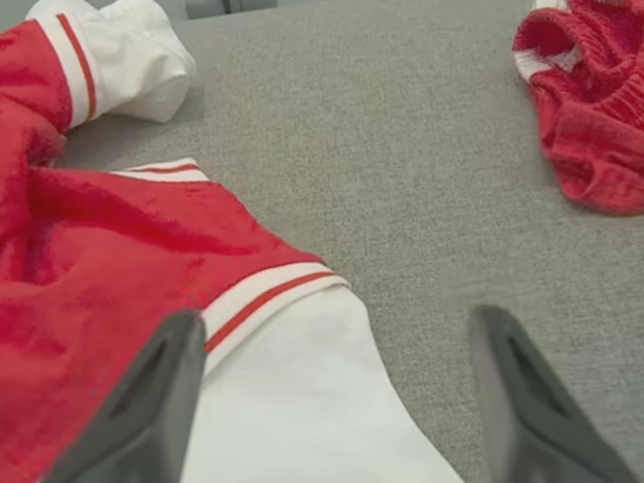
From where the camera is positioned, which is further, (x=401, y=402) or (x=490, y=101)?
(x=490, y=101)

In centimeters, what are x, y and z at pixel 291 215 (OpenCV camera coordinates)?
(-1.3, -1.1, 28.4)

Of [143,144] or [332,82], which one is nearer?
[143,144]

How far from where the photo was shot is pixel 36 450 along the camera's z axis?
0.656 ft

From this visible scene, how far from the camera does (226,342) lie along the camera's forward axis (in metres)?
0.214

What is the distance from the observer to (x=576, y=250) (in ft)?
0.843

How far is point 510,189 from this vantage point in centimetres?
28.4

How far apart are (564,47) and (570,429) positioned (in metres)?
0.290

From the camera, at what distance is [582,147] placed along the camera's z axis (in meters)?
0.271

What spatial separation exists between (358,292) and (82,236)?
4.20 inches

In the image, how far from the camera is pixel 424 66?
1.197 ft

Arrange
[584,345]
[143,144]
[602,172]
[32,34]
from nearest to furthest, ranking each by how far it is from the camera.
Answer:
[584,345] → [602,172] → [32,34] → [143,144]

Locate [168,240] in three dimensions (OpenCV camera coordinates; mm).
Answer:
(-60, 0, 258)

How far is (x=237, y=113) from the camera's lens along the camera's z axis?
346 millimetres

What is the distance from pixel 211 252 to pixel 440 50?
0.641ft

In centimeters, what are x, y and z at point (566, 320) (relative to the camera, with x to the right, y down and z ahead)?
(8.7, 2.8, 23.6)

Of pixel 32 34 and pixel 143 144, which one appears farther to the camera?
pixel 143 144

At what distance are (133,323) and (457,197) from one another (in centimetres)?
14.4

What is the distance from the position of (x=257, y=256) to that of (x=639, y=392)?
0.138 meters

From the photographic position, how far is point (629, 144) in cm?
26.1

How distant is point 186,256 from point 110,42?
133mm

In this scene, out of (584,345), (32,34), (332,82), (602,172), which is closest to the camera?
(584,345)

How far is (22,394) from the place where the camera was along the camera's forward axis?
0.660ft
